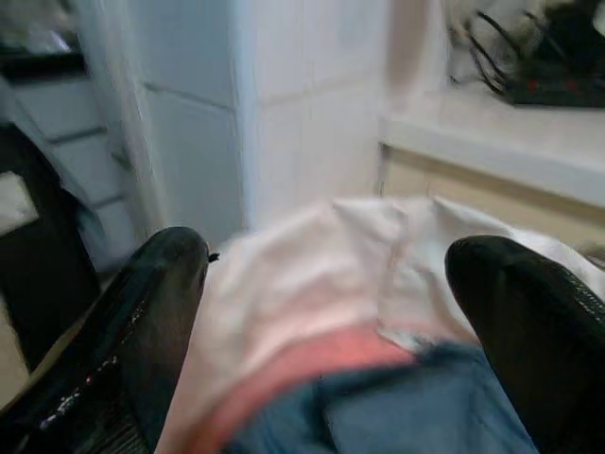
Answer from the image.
1. Looking at this photo, what's the depth of pixel (x=268, y=255)? In centimeters, please.
approx. 34.7 cm
2. Could you estimate how far pixel (x=200, y=181) is from the camera? In centimeters, please.
approx. 35.6 cm
3. So how much further back is pixel (x=333, y=198) than pixel (x=301, y=227), then? In centimeters, please.
approx. 5.8 cm
4. Pixel (x=437, y=160) — depth? In centimeters, please.
approx. 44.5 cm
